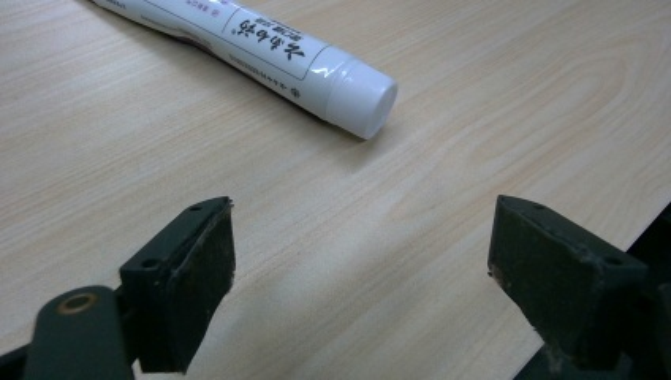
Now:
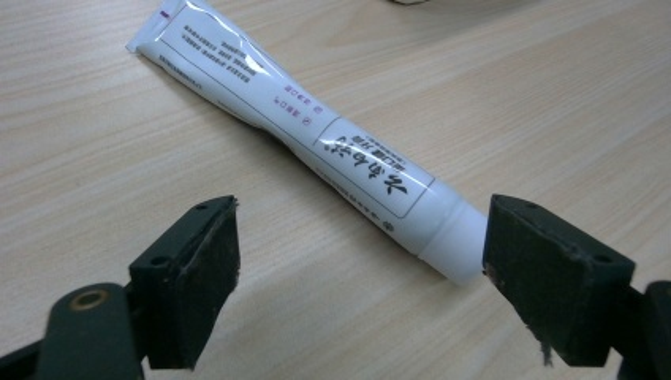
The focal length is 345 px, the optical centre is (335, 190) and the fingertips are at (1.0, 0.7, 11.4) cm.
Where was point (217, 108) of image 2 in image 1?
[143, 27]
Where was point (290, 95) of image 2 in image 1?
out of view
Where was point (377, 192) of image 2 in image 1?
[279, 60]
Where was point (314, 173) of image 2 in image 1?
[231, 66]
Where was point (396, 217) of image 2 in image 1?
[298, 80]
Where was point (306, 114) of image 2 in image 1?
[214, 7]
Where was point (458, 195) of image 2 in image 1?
[351, 55]
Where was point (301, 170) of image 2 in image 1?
[224, 70]
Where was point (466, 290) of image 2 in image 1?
[377, 150]
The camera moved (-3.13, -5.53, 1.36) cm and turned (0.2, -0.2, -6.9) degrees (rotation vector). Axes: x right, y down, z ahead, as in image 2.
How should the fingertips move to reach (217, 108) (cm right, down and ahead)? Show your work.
In image 1: (143, 27)
Lens distortion: small
With the camera's turn undone = (143, 27) rotated by (-0.2, 0.2, 6.9) degrees = (166, 7)
Disparity in y = 7 - 108 = -101 px
Pixels from centre = 7 - 190 = -183 px
Depth = (focal length * move down - pixels from centre * move ahead) / disparity = (345 * (-5.53) - (-183) * 1.36) / (-101) = (-1907.85 - (-248.88)) / (-101) = -1658.97 / (-101) = 16.4 cm
Right of the camera = (x - centre x) * depth / focal length = (217 - 335) * 16.4 / 345 = -5.6 cm
Down from the camera = (y - centre y) * depth / focal length = (108 - 190) * 16.4 / 345 = -3.9 cm
Offset = (right, down, depth) - fingertips = (-5.6, -3.9, 16.4) - (1.0, 0.7, 11.4) = (-6.6, -4.6, 5.0) cm
Between the fingers? no
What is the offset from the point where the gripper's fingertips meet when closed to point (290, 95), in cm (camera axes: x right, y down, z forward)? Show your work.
In image 1: out of view, so can't triangulate
Depth ≈ 14.2 cm
Right of the camera = (x - centre x) * depth / focal length = (290 - 335) * 14.2 / 345 = -1.9 cm
Down from the camera = (y - centre y) * depth / focal length = (95 - 190) * 14.2 / 345 = -3.9 cm
Offset = (right, down, depth) - fingertips = (-1.9, -3.9, 14.2) - (1.0, 0.7, 11.4) = (-2.9, -4.6, 2.8) cm
Between the fingers? no
